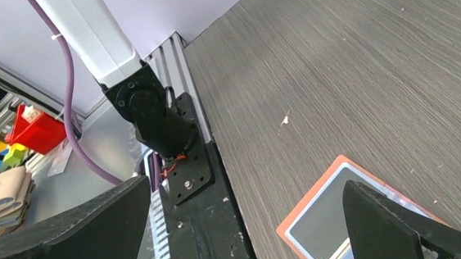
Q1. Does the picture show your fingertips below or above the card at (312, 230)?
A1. above

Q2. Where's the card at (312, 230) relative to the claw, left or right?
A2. right

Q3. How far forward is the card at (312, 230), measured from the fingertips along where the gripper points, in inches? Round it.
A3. around 3 inches

